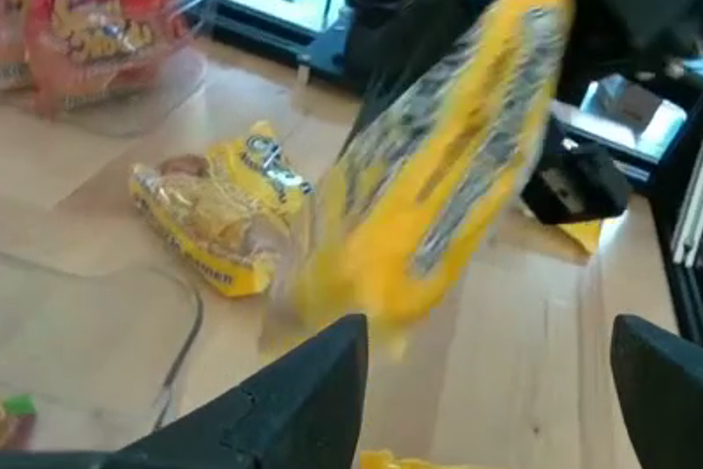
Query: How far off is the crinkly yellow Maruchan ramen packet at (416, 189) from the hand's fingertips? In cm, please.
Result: 5
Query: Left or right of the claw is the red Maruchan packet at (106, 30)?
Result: left
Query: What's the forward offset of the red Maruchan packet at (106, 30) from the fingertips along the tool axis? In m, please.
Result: 0.36
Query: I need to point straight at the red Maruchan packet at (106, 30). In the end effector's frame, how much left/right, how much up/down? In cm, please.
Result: 26 to the left, then 6 up
